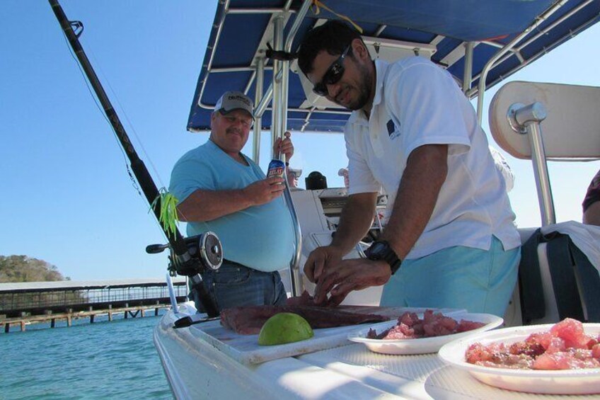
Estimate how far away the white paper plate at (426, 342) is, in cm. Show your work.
Opposite edges: (349, 341), (503, 320)
Actual size ~ 29.1 cm
Size in the image = sqrt((503 - 349)**2 + (341 - 320)**2) = 155 px
Focal length ~ 440 px
Distance from the camera = focal length * actual size / size in the image = 440 * 29.1 / 155 = 82.6 cm
